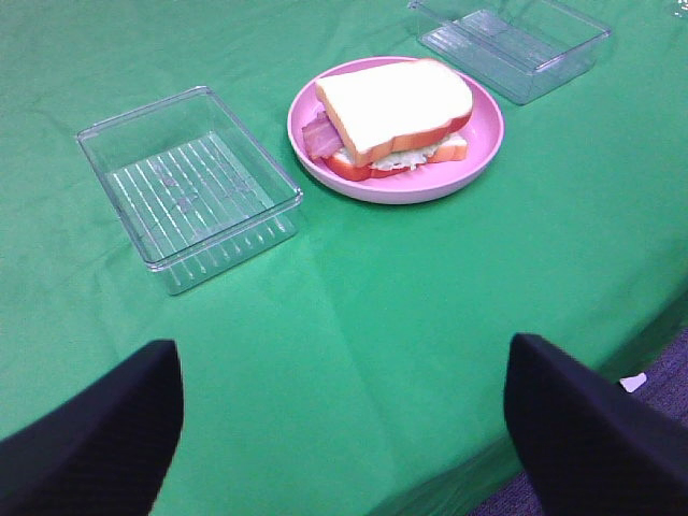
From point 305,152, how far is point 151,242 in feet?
0.548

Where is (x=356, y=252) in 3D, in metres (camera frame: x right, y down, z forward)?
(0.012, 0.015, 0.453)

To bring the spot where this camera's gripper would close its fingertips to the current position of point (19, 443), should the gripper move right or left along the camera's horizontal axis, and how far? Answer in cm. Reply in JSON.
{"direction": "left", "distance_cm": 4.6}

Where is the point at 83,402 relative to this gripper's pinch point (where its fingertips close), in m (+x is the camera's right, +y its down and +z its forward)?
(-0.043, -0.004, -0.032)

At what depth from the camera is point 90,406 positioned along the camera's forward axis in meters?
0.087

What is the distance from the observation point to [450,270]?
439 mm

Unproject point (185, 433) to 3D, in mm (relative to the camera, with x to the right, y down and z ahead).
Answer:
(-104, 133, 356)

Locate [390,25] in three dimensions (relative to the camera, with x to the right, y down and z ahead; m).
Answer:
(0.064, -0.274, 0.697)

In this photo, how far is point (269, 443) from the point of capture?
0.351 meters

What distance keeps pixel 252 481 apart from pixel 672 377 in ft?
3.566

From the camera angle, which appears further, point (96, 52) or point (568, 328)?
point (96, 52)

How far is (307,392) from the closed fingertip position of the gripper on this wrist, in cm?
26.5

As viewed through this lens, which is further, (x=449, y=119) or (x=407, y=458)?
(x=449, y=119)

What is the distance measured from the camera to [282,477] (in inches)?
13.29

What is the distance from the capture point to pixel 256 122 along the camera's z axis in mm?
570

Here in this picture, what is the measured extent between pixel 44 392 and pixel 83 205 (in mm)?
184

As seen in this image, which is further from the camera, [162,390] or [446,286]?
[446,286]

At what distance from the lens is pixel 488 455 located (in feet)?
1.190

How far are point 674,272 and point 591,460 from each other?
1.379ft

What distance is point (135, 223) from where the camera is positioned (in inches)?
18.84

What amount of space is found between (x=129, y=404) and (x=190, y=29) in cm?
69.5

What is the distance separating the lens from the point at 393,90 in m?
0.516

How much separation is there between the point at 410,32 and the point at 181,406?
2.130 feet

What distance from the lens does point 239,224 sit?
0.411 meters

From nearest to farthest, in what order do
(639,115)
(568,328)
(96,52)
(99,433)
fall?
1. (99,433)
2. (568,328)
3. (639,115)
4. (96,52)

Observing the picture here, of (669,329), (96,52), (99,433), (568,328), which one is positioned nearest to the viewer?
(99,433)

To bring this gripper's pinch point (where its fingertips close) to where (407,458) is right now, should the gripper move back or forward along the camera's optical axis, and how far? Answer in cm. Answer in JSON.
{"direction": "forward", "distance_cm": 22.3}
